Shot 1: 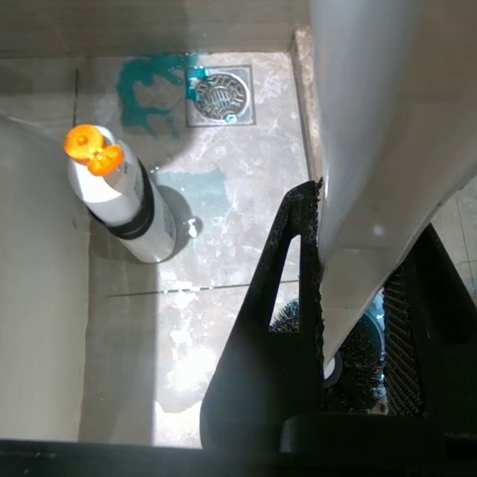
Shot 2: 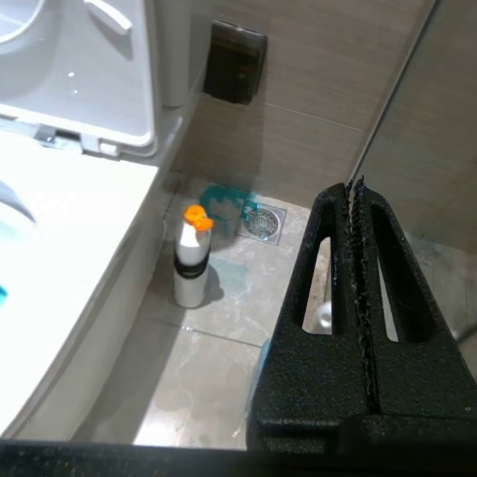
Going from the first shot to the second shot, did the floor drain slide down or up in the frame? down
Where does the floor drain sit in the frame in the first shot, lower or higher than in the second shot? higher
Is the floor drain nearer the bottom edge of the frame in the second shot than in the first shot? yes
